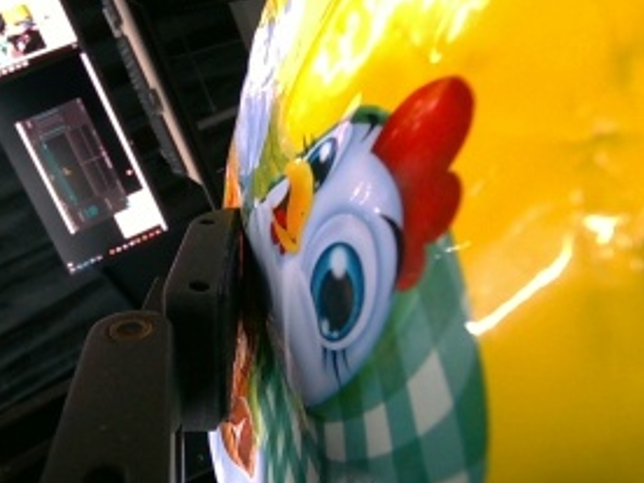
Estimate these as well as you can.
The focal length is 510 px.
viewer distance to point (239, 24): 5.3 ft
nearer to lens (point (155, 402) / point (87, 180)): Point (155, 402)
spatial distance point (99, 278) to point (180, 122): 3.9 ft
